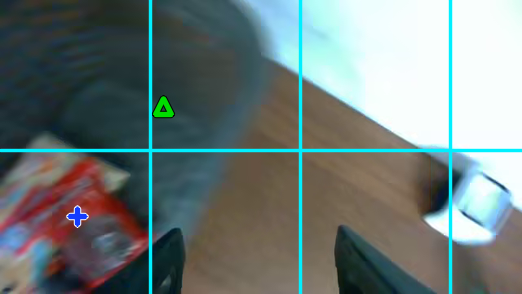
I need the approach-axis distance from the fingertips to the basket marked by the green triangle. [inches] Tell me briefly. Something like 14.1 in.
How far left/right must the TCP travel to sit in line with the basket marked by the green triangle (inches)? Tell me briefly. Something like 6.5 in left.
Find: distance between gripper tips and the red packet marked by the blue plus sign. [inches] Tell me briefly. 13.9 in away.
